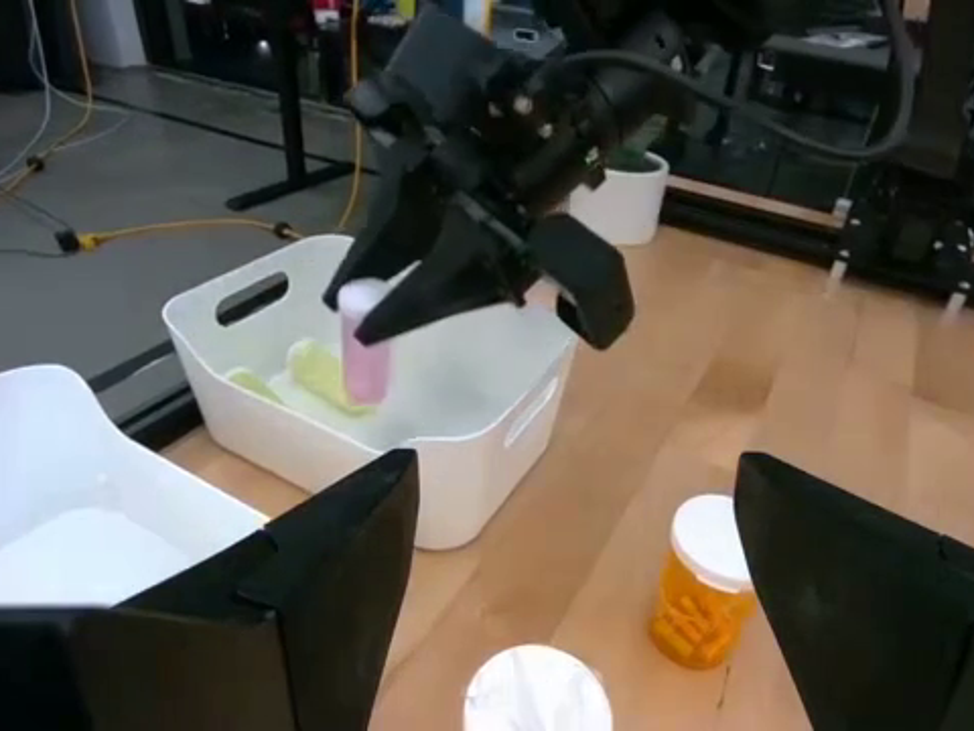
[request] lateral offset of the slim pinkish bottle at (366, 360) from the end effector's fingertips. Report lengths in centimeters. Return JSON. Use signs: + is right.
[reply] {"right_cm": -8.6}
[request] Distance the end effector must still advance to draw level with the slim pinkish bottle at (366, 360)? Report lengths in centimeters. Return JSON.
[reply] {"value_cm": 20.9}
